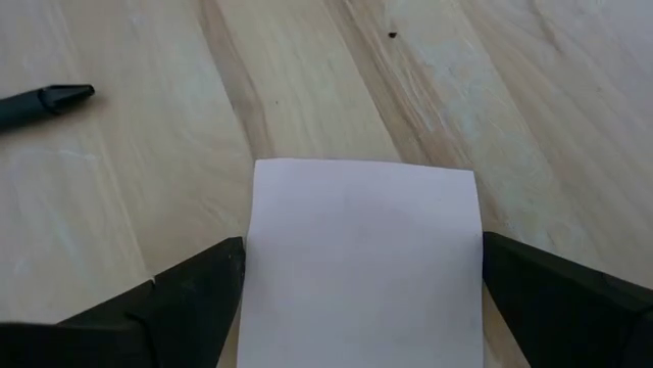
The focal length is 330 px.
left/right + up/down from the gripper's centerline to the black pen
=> Left by 10.9 centimeters; up by 4.4 centimeters.
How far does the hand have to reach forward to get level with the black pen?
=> 1.9 centimeters.
